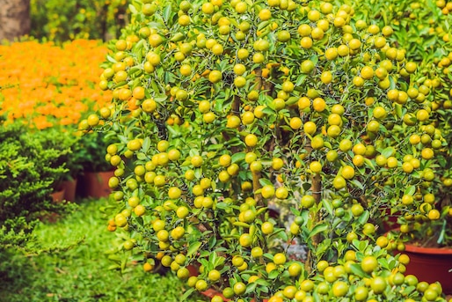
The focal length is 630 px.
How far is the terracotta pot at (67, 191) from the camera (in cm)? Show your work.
Opposite edges: (71, 178), (71, 202)
Actual span ≈ 24.9 cm
Span in pixels = 202 − 178 = 24 px
Depth = focal length × actual span ÷ span in pixels = 630 × 24.9 ÷ 24 = 653.6 cm
